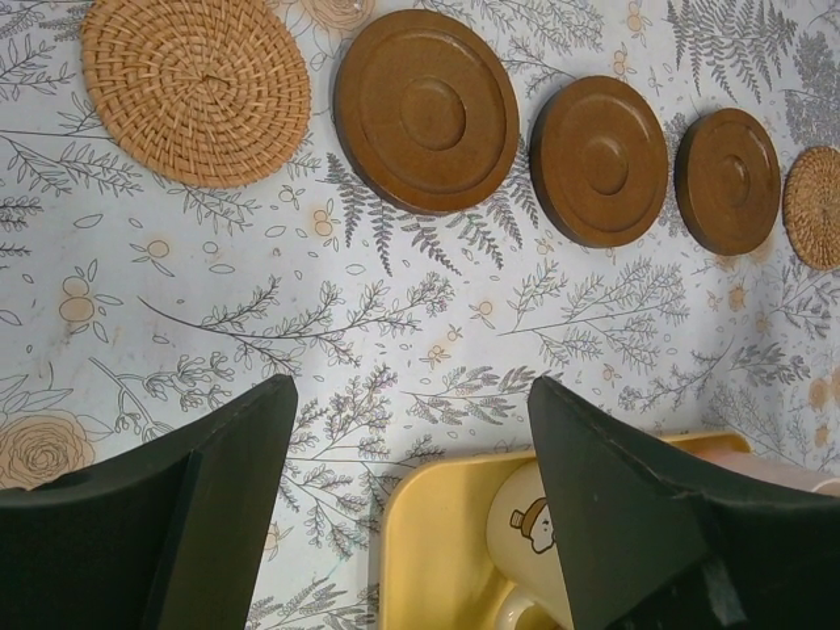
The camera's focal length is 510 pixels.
Q: which direction does the yellow tray at (433, 553) need to be dragged to reach the woven coaster at (198, 85), right or left?
A: left
Q: Tell me if the woven coaster at (198, 85) is up or down from the yellow tray at (433, 553) in this photo.
A: up
Q: Would going 0.21 m forward take the gripper's fingertips beyond the woven coaster at (198, 85)?
A: yes
